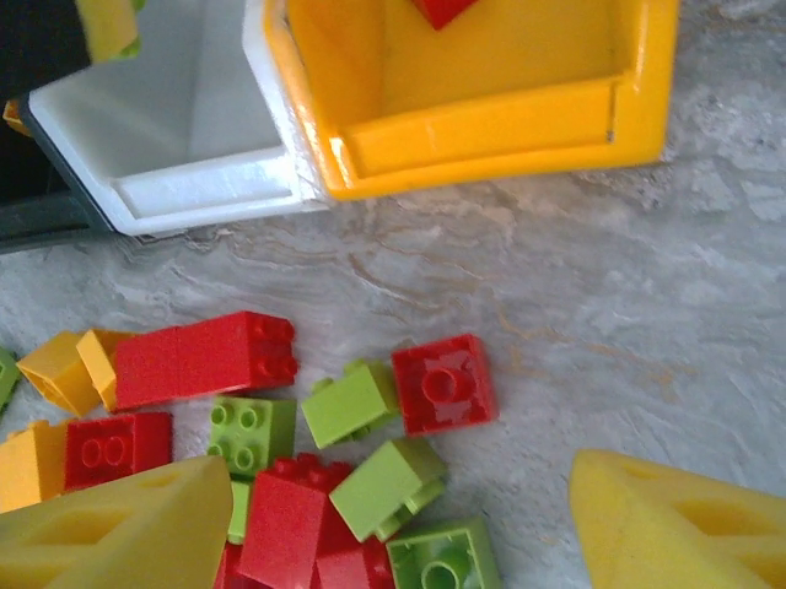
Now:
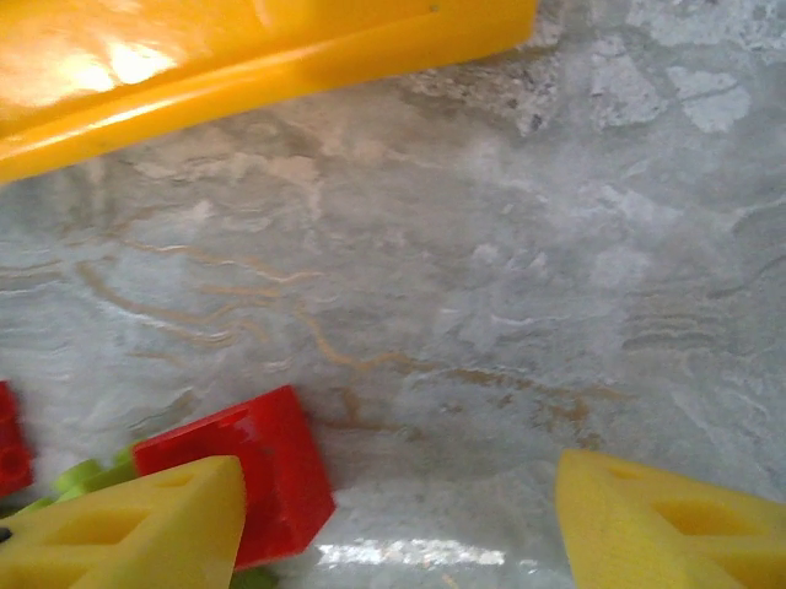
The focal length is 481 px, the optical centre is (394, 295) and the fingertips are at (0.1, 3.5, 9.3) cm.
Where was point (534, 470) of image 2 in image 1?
[630, 412]
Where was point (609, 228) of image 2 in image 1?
[695, 269]
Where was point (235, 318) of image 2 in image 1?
[447, 297]
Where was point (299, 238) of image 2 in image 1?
[495, 254]
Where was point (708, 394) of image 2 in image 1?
[752, 377]
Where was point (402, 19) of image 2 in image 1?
[592, 144]
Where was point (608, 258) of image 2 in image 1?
[693, 287]
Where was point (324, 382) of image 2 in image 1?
[500, 342]
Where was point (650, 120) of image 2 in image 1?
[727, 210]
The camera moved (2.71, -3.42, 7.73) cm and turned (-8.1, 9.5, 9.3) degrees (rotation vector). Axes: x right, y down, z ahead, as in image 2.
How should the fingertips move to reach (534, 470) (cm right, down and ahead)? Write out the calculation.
In image 1: (630, 412)
Lens distortion: small
With the camera's turn undone = (630, 412) rotated by (8.1, -9.5, -9.3) degrees = (544, 307)
Disparity in y = 307 − 470 = -163 px
Pixels from centre = 307 − 295 = 12 px
Depth = (focal length × move down − pixels from centre × move ahead) / disparity = (481 × (-3.42) − 12 × 7.73) / (-163) = (-1645.02 − 92.76) / (-163) = -1737.78 / (-163) = 10.7 cm
Right of the camera = (x − centre x) × depth / focal length = (534 − 394) × 10.7 / 481 = 3.1 cm
Down from the camera = (y − centre y) × depth / focal length = (470 − 295) × 10.7 / 481 = 3.9 cm
From the fingertips = (right, down, depth) − fingertips = (3.1, 3.9, 10.7) − (0.1, 3.5, 9.3) = (3.0, 0.4, 1.4) cm
Between the fingers? maybe
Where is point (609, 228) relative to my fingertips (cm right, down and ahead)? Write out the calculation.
In image 1: (695, 269)
Lens distortion: small
With the camera's turn undone = (695, 269) rotated by (8.1, -9.5, -9.3) degrees = (587, 165)
Disparity in y = 165 − 228 = -63 px
Pixels from centre = 165 − 295 = -130 px
Depth = (focal length × move down − pixels from centre × move ahead) / disparity = (481 × (-3.42) − (-130) × 7.73) / (-63) = (-1645.02 − (-1004.9)) / (-63) = -640.12 / (-63) = 10.2 cm
Right of the camera = (x − centre x) × depth / focal length = (609 − 394) × 10.2 / 481 = 4.6 cm
Down from the camera = (y − centre y) × depth / focal length = (228 − 295) × 10.2 / 481 = -1.4 cm
From the fingertips = (right, down, depth) − fingertips = (4.6, -1.4, 10.2) − (0.1, 3.5, 9.3) = (4.5, -4.9, 0.9) cm
Between the fingers? no
